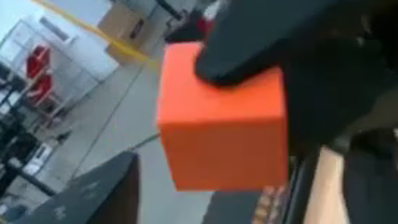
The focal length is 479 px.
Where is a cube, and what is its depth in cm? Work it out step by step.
Position in the image: (224, 127)
Opposite edges: (156, 116), (286, 116)
Size in pixels = 286 − 156 = 130 px
Physical size ≈ 3.1 cm
Depth = focal length × physical size / size in pixels = 479 × 3.1 / 130 = 11.4 cm
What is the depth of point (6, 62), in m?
4.64
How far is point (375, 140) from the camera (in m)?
0.22
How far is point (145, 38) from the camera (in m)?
5.21
